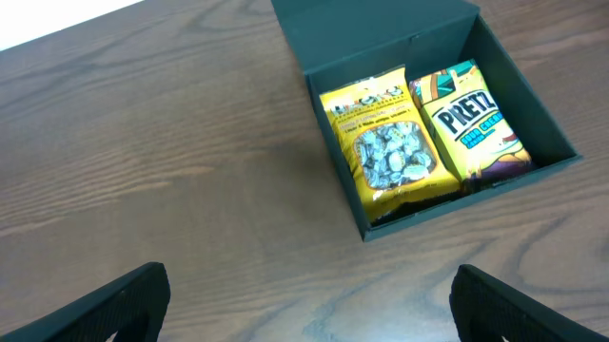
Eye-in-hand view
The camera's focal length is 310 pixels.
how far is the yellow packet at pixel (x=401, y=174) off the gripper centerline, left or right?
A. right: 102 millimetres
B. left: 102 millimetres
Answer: A. right: 102 millimetres
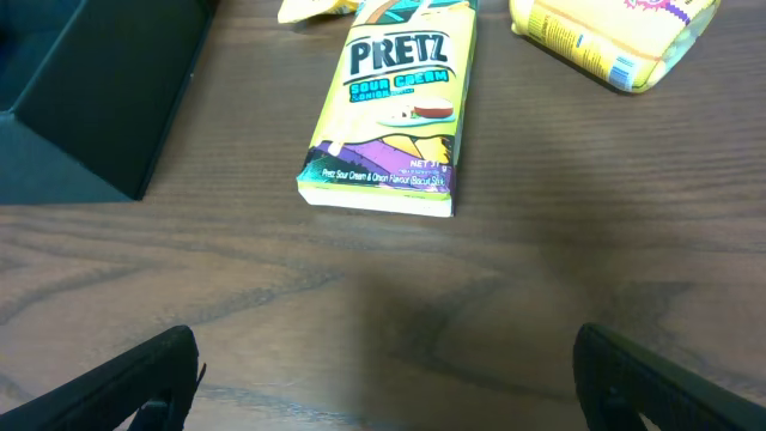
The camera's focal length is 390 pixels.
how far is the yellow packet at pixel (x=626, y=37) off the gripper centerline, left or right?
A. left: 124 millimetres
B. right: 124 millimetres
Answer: B. right: 124 millimetres
